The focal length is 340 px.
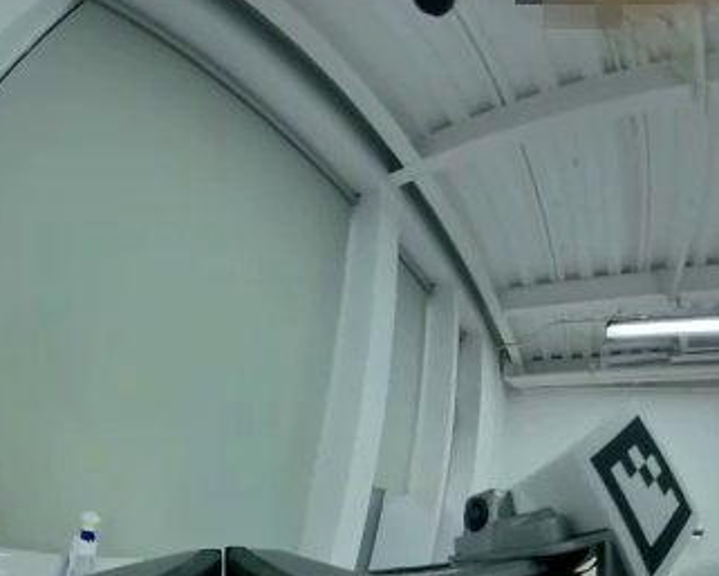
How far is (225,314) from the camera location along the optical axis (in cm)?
99.5

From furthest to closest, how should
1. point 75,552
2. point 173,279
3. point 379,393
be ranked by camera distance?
1. point 379,393
2. point 173,279
3. point 75,552

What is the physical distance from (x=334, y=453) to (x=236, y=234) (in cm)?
89.0

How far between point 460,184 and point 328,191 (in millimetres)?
889

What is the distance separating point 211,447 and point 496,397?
10.124 ft

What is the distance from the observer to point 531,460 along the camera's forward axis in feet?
11.077

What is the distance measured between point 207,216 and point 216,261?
153 millimetres

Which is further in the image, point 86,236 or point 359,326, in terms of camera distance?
point 359,326

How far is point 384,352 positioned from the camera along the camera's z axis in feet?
4.987

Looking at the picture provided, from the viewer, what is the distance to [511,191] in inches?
86.10

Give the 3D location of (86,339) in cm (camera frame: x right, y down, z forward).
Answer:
(-62.1, 8.6, 61.0)

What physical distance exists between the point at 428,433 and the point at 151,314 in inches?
70.90

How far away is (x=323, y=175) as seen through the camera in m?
1.702

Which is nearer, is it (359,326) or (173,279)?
(173,279)

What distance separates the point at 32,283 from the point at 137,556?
0.760m

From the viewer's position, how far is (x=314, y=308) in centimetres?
139.4

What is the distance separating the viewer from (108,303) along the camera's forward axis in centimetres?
68.4

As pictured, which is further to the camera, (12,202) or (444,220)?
(444,220)

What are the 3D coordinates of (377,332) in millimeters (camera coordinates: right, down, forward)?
(79, 186, 1498)

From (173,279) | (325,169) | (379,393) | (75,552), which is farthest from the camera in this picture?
(325,169)

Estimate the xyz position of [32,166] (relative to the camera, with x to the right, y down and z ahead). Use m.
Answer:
(-0.745, -0.375, 0.597)

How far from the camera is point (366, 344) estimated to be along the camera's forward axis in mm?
1427

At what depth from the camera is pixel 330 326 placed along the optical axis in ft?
4.784
